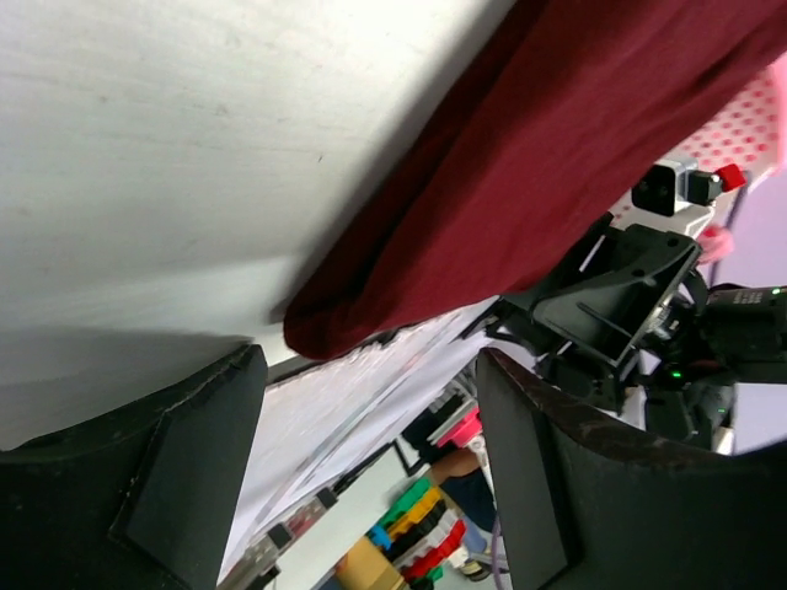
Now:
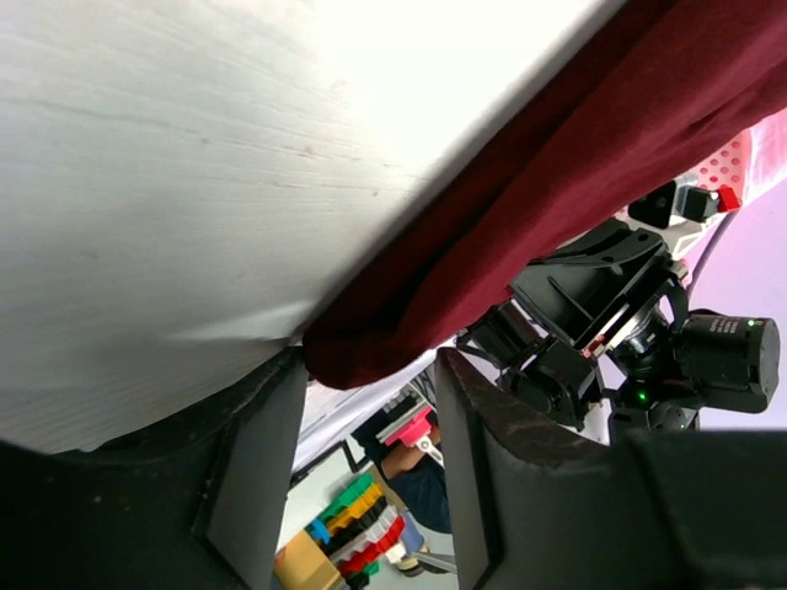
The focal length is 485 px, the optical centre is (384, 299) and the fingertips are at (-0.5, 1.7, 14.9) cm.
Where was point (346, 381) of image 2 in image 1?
[325, 350]
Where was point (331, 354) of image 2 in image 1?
[308, 328]
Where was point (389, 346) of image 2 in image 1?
[358, 308]
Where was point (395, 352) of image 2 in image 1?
[365, 313]
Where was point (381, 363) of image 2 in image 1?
[353, 325]
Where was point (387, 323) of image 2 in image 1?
[357, 288]
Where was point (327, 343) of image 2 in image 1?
[305, 319]
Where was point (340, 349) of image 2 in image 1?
[315, 322]
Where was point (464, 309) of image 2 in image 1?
[431, 263]
